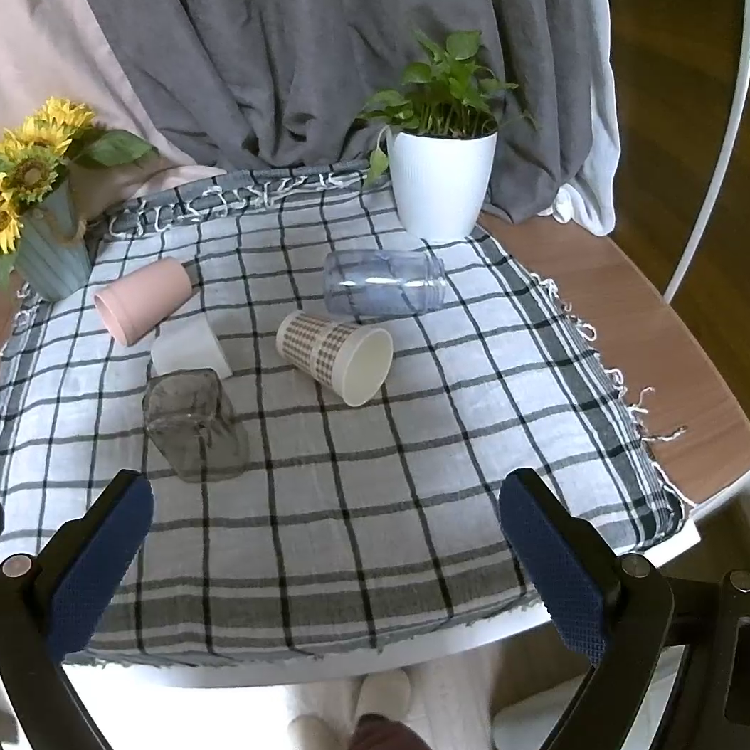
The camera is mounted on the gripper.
If the green plant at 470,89 stays put and the patterned paper cup at 348,358 is nudged so they separate, which way is the patterned paper cup at 348,358 nudged, left or right, as the camera sees it?
Answer:
left
Would a robot that believes the green plant is further left than the patterned paper cup at 348,358 in this view be mistaken?
Answer:
yes
The pink cup at 142,298 gets reached by a sideways scan starting at the image centre if the scan goes which way, left or right?
Answer:
left
